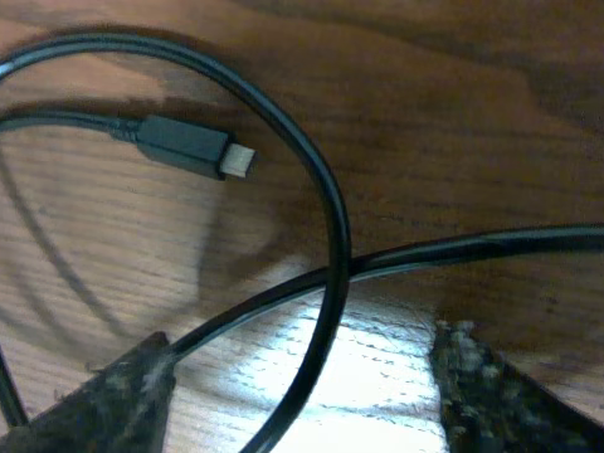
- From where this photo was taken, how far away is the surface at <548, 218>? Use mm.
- ~86 mm
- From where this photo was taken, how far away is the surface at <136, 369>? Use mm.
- ~76 mm
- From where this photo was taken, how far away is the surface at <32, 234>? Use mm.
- ~116 mm
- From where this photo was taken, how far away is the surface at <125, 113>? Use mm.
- ~101 mm
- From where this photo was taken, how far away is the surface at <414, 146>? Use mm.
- ~88 mm
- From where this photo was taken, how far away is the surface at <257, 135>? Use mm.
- ~95 mm
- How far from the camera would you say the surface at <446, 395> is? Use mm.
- ~87 mm
